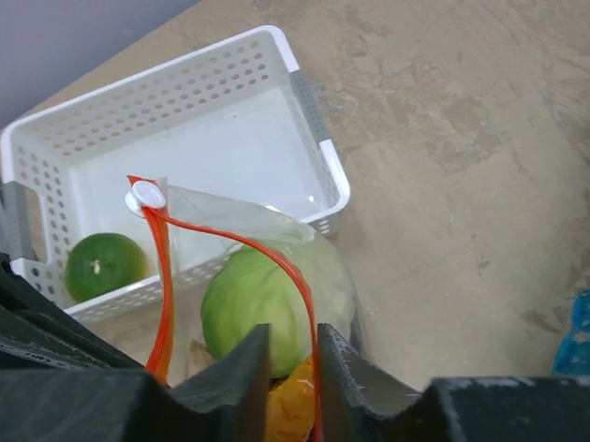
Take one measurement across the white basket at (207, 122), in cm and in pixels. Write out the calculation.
Physical size ≈ 29.5 cm
Edge pixels: (10, 239), (320, 120)
Size in the image = √((320 - 10)² + (239 - 120)²) = 332 px
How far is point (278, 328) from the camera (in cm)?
23.9
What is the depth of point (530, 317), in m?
0.363
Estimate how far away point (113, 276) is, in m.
0.365
